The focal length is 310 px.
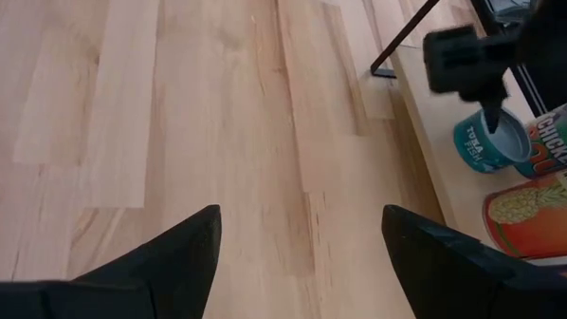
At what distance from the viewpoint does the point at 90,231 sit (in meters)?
0.221

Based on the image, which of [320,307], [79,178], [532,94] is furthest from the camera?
[532,94]

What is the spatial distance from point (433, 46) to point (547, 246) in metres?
0.189

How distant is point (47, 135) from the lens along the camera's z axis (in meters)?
0.238

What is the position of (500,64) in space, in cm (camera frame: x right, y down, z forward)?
(15.4, -6.8, 22.1)

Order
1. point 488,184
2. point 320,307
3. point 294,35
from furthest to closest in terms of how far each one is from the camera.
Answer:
point 294,35
point 488,184
point 320,307

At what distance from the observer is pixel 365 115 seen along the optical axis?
362 millimetres

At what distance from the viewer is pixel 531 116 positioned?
39.4cm

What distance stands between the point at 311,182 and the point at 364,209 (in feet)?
0.199

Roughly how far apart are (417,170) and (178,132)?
263 mm

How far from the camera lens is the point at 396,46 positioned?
14.00 inches

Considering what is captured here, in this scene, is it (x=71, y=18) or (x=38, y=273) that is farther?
(x=71, y=18)

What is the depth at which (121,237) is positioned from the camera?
0.742 feet

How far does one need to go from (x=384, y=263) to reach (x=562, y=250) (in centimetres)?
13.8

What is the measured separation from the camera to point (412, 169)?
35.2cm

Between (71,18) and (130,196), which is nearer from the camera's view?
(130,196)

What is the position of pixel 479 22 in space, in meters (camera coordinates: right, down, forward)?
(0.345, -0.241, 0.547)

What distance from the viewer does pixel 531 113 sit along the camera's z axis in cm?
39.7

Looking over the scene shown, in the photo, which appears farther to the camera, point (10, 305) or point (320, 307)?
point (320, 307)

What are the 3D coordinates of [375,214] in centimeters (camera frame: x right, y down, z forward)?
(9.3, 5.5, 31.1)

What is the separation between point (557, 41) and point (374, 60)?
0.754 feet

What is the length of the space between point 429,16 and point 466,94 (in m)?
0.340

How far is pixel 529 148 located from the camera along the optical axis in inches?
11.85
